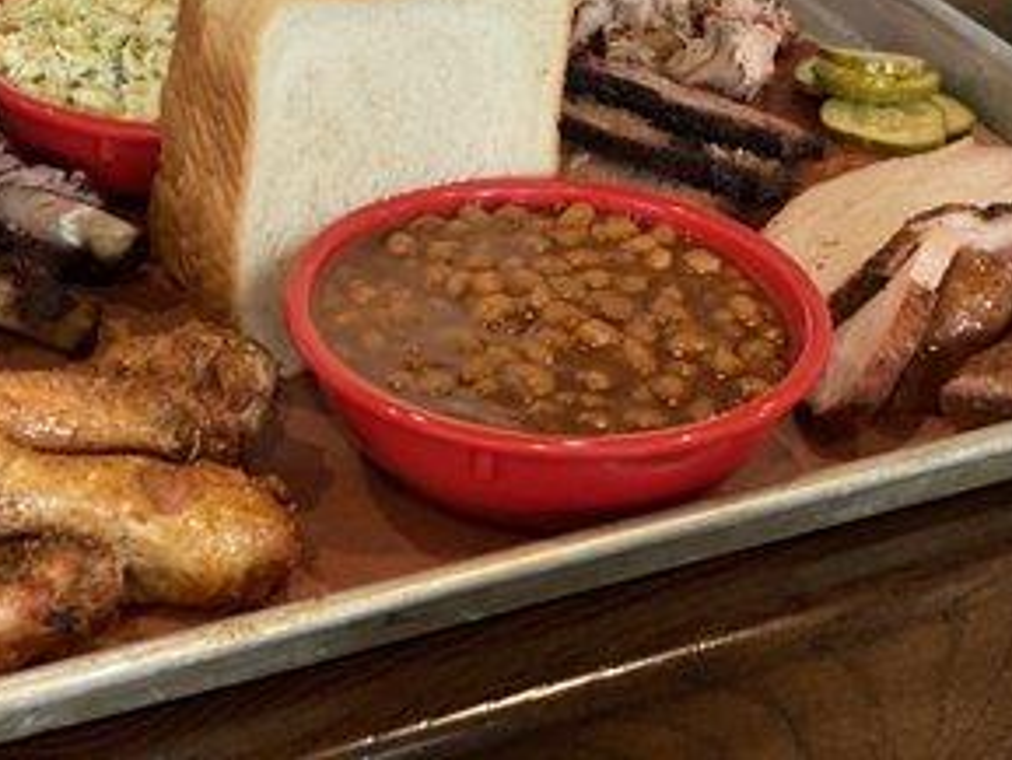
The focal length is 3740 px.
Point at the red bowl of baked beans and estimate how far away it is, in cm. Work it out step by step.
Location: (551, 341)
Edges: (285, 320), (824, 362)
Apparent span = √((824 − 285)² + (362 − 320)²) = 541 px
Physical span ≈ 15.2 cm
Depth = focal length × physical span / apparent span = 3740 × 15.2 / 541 = 105.1 cm
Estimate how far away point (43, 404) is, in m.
1.031
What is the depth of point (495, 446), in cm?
100.6
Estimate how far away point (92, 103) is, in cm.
116.8
